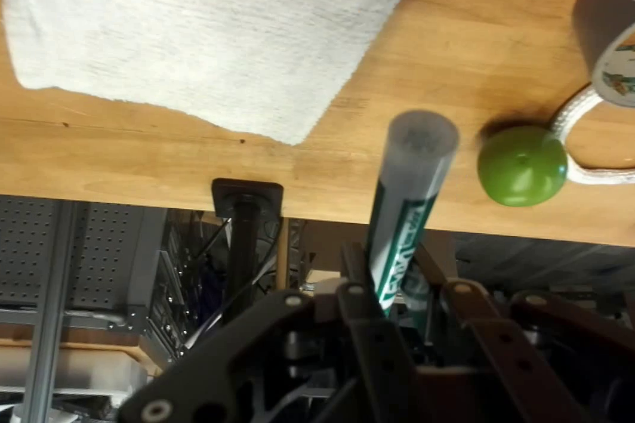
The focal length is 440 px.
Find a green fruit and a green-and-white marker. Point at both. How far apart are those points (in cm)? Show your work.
Green fruit: pixel (521, 158), depth ≈ 33.1 cm
Green-and-white marker: pixel (389, 241), depth ≈ 13.8 cm
Gap across the image ≈ 14.6 cm
Depth gap = 33.1 - 13.8 = 19.3 cm
Distance = √(gap across the image² + depth gap²) = √(14.6² + 19.3²) = 24.2 cm
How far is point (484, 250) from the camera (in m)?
2.505
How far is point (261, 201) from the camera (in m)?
0.477
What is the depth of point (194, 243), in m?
2.077
